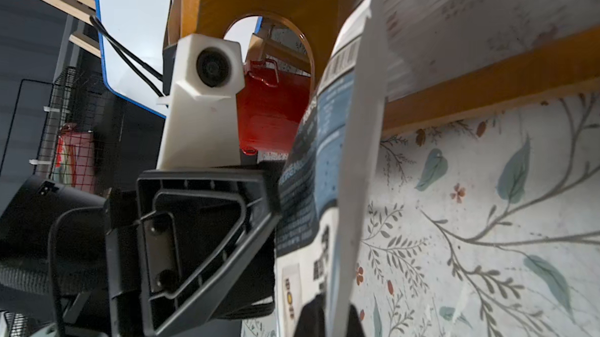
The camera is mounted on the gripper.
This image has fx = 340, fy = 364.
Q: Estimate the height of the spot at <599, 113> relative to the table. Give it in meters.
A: 0.000
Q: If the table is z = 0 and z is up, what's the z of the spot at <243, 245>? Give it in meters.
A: 0.123
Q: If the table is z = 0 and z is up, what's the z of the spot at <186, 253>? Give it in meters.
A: 0.141
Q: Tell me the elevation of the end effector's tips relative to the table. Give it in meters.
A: 0.104
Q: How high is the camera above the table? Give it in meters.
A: 0.150
